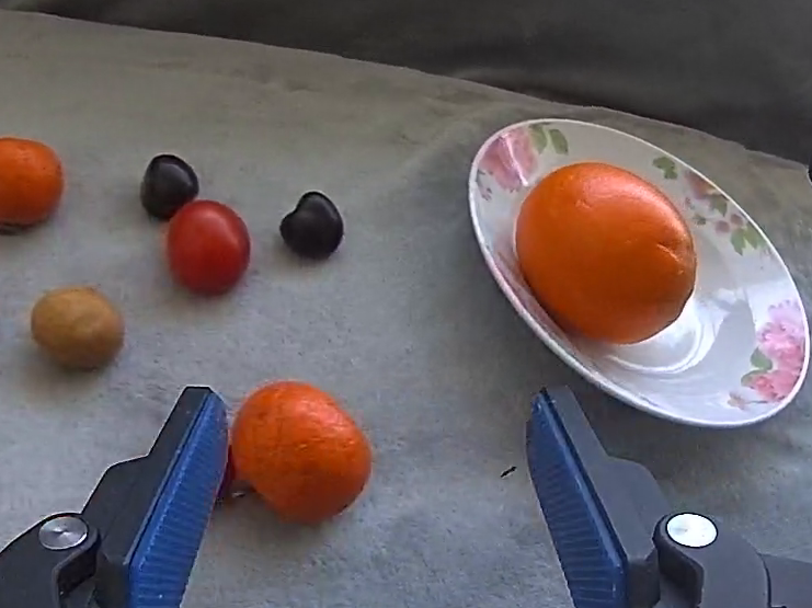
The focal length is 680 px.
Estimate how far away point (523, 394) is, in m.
0.238
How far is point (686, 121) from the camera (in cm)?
45.6
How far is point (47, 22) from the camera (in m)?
0.317
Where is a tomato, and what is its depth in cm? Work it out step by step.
Location: (204, 237)
Edge pixels: (207, 201), (207, 294)
Size in pixels = 294 − 201 = 93 px
Physical size ≈ 3.3 cm
Depth = focal length × physical size ÷ size in pixels = 680 × 3.3 ÷ 93 = 24.1 cm
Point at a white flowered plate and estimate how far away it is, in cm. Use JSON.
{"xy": [728, 366], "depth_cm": 26.0}
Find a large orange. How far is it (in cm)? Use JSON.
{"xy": [606, 252], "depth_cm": 22.6}
